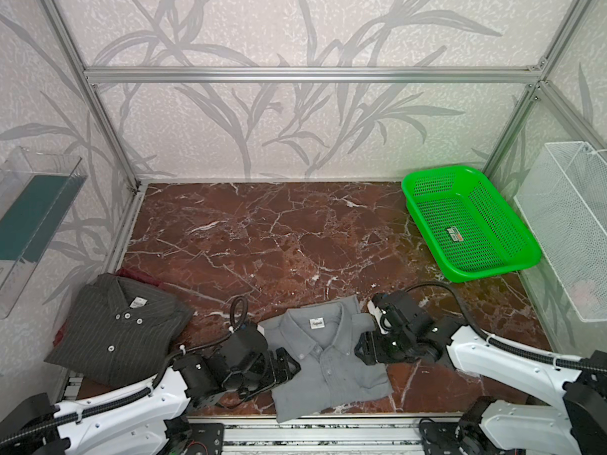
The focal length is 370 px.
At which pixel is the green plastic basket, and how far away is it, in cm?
(466, 229), 111.5 cm
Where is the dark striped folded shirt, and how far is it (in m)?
(117, 317), 0.872 m
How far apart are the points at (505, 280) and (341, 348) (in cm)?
51.7
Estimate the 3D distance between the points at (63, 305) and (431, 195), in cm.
109.7
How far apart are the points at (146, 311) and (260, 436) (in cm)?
37.8
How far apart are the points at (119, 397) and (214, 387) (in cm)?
15.3
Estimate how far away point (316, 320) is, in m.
0.89
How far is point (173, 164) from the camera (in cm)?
123.5
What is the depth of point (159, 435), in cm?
62.0
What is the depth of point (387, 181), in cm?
125.6
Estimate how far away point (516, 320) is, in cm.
93.9
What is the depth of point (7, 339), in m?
0.75
